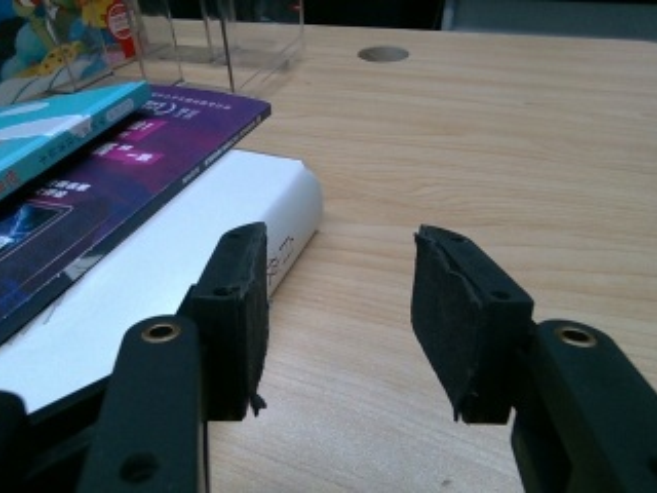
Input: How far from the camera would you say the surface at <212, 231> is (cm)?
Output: Approx. 17.3 centimetres
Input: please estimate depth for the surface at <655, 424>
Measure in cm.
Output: Approx. 5.4 centimetres
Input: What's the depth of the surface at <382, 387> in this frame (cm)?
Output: Approx. 16.4 centimetres
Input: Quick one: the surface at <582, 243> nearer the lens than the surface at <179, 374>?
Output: No
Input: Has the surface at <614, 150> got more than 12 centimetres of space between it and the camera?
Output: Yes
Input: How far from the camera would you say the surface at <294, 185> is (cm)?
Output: Approx. 19.9 centimetres
